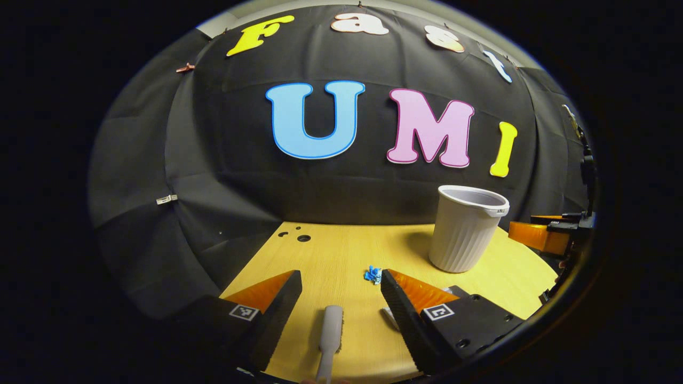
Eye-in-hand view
(1) what is distance of point (406, 236) to the camera
[inches]
Solution: 25.8 inches
(2) what is distance of point (457, 175) to the camera
[inches]
Solution: 22.0 inches
(3) what is distance of point (304, 133) to the camera
[inches]
Solution: 21.0 inches
(4) what is distance of point (380, 71) to the camera
[inches]
Solution: 17.2 inches
(5) what is distance of point (264, 128) to the camera
[inches]
Solution: 20.6 inches
